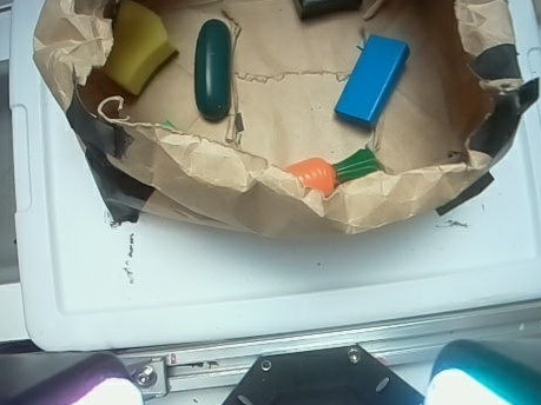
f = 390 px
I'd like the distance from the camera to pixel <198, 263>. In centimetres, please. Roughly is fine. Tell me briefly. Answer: I'd estimate 27cm.
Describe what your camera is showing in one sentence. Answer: An open brown paper bag with black tape on it rests on a white surface, holding several colourful objects.
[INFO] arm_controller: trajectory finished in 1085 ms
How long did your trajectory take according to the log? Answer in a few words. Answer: 1085 ms
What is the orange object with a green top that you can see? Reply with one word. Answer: Carrot
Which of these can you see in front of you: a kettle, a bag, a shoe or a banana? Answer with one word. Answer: Bag
